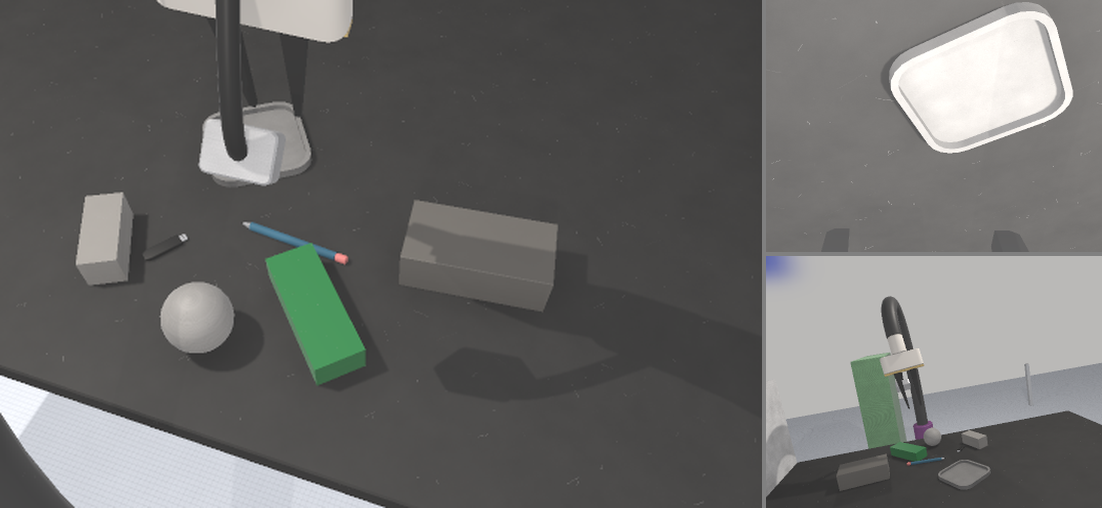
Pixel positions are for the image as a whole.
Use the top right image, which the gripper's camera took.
Need the farther of the point at (787, 243) and the tray at (984, 79) from the camera. Reply in plain English.
The point at (787, 243).
How far is the point at (987, 88) from me, looking through this camera? Reply in plain English.
About 14 inches from the camera.
The point at (961, 235) is how far from the camera? Reply in plain English.
Looks like 21 inches.
